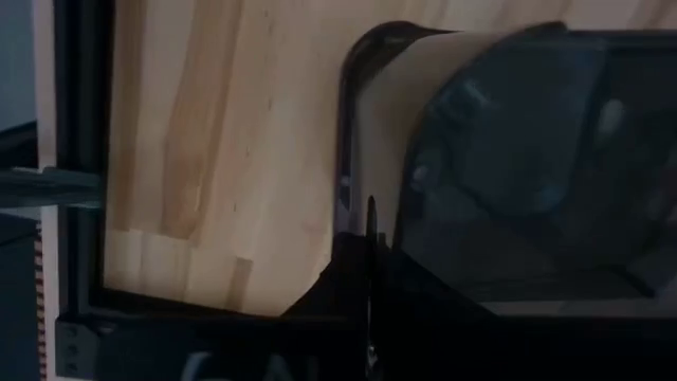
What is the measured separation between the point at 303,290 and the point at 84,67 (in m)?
0.212

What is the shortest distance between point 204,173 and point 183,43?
8.1 centimetres

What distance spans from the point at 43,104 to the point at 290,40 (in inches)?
5.79

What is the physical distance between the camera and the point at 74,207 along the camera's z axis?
0.721ft

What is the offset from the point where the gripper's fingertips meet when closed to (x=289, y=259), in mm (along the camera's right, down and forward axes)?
(-51, 33, 161)

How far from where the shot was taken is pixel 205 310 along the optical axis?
28.0 centimetres

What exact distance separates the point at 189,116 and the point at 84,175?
0.238 ft

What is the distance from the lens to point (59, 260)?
0.234 m

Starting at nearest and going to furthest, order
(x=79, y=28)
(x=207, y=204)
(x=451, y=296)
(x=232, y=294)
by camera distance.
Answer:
1. (x=451, y=296)
2. (x=79, y=28)
3. (x=207, y=204)
4. (x=232, y=294)

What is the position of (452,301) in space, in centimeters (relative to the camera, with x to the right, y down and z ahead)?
(2.1, 2.0, 6.5)

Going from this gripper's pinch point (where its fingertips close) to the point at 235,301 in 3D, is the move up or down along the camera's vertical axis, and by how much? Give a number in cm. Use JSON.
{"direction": "down", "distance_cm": 7.0}

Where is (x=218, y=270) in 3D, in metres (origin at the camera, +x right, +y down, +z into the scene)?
(-0.097, 0.060, 0.270)

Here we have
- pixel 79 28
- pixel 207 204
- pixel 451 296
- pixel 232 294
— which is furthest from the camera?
pixel 232 294

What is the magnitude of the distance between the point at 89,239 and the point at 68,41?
0.127 meters

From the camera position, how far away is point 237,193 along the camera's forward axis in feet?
0.793

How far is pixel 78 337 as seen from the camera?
0.258 meters

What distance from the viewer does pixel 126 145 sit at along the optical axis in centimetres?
22.1

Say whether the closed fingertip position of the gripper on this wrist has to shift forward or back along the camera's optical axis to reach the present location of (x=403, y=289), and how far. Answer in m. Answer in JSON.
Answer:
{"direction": "back", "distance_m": 0.040}

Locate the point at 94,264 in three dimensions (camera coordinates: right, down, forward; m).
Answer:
(-0.179, 0.051, 0.247)

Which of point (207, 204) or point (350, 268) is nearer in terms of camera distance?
point (350, 268)

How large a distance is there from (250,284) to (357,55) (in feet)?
0.629

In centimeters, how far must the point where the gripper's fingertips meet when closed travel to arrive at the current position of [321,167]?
13.6

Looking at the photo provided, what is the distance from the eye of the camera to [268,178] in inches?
9.40

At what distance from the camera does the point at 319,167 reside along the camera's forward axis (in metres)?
0.238

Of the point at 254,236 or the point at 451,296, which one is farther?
the point at 254,236

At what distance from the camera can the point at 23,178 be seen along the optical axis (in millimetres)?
200
